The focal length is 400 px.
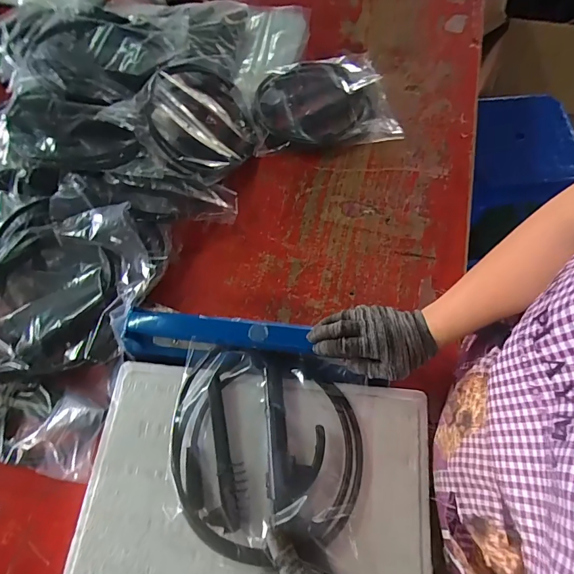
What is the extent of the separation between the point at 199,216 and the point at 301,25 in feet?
1.750

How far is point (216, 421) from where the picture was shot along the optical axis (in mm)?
514

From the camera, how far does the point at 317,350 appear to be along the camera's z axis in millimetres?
483

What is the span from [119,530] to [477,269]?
522 millimetres

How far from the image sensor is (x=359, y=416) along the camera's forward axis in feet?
1.679

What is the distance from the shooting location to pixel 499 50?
1.239 metres

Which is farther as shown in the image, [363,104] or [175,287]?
[363,104]

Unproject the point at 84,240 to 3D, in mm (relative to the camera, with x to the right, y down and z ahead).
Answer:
(-313, -72, 610)

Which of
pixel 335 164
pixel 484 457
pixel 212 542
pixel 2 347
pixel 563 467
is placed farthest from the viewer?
pixel 335 164

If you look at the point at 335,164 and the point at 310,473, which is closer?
the point at 310,473

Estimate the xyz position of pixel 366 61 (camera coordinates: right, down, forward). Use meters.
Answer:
(0.172, -0.486, 0.851)

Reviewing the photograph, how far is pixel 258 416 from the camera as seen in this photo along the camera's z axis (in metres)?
0.522

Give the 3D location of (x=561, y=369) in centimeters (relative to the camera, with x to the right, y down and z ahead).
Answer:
(18.0, 5.4, 26.0)

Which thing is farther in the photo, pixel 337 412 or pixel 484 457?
pixel 337 412

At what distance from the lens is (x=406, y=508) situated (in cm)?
48.2

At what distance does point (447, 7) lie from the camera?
91.0 cm

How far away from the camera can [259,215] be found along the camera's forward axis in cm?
73.3

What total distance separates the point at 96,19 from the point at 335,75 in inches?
19.61

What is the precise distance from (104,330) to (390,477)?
457 mm

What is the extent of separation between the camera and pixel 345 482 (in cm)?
46.6

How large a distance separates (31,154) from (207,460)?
560 mm

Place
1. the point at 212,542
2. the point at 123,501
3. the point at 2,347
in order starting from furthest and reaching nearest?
the point at 2,347, the point at 123,501, the point at 212,542

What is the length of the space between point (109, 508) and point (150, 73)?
72.9cm
